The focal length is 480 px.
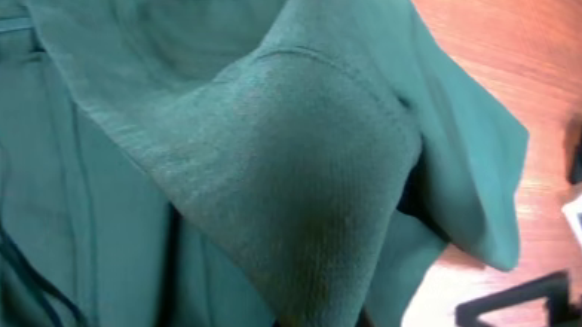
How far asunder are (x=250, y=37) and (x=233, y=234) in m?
0.23

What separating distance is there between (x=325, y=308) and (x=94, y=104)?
0.20 metres

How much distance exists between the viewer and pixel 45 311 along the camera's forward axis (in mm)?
264

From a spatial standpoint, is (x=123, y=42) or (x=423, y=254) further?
(x=423, y=254)

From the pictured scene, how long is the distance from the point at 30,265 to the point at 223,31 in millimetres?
173

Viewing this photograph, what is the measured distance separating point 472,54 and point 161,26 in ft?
0.99

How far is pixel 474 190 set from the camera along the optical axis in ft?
1.15

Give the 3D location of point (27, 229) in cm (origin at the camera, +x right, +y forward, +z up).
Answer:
(-13.7, 26.3, -3.4)

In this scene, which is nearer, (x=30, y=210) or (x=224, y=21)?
(x=30, y=210)

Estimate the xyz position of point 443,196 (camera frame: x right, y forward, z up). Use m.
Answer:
(0.113, 0.351, -0.025)

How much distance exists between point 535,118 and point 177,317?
40.9 centimetres

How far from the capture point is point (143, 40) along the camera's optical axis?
0.29 m

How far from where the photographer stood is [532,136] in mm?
489

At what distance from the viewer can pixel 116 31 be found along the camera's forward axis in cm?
28.1

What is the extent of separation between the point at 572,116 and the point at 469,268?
0.25 m

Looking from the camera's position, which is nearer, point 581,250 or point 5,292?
point 5,292

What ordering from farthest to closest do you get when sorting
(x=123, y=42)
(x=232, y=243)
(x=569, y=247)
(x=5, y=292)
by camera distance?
1. (x=569, y=247)
2. (x=123, y=42)
3. (x=5, y=292)
4. (x=232, y=243)

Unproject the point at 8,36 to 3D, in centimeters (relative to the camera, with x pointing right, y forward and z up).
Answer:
(-15.0, 26.3, 6.8)

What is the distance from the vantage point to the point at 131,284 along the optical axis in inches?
11.03

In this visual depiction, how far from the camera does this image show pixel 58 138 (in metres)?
0.27

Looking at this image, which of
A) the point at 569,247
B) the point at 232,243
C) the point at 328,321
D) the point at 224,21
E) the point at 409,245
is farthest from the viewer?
the point at 569,247

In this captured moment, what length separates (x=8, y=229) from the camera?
259 millimetres

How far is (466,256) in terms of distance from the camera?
1.394 feet
